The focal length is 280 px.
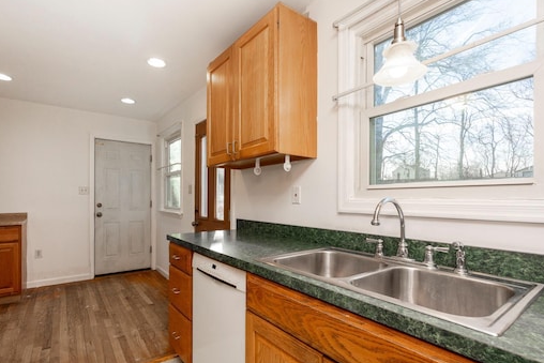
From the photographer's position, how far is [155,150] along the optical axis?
14.0 feet

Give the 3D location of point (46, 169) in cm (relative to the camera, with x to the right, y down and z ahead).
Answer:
(-298, -15, 340)

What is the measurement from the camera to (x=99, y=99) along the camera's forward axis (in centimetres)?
329

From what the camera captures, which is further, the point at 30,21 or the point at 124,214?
the point at 124,214

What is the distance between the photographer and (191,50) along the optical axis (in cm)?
231

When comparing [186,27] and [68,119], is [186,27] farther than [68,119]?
No

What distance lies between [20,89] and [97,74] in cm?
113

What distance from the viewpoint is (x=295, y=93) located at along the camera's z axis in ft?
5.43

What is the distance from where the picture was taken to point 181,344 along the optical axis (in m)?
1.70

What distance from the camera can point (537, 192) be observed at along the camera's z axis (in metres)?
1.05

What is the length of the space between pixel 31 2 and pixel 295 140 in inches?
72.5

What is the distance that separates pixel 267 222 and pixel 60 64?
2.37 meters

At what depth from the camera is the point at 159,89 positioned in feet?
10.1

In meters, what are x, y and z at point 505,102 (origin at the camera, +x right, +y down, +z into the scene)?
(0.89, -0.30, 1.16)

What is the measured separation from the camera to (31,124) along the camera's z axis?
333 cm

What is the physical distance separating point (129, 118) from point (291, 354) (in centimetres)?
416

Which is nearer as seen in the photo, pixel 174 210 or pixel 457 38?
pixel 457 38

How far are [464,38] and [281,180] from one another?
3.96 ft

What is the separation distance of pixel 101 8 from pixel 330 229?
2003mm

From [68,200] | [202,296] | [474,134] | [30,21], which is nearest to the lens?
[474,134]

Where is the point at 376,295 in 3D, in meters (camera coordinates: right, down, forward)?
(0.29, 0.33, 0.79)

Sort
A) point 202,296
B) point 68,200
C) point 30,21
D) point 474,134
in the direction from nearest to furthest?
1. point 474,134
2. point 202,296
3. point 30,21
4. point 68,200

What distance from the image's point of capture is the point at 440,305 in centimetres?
105
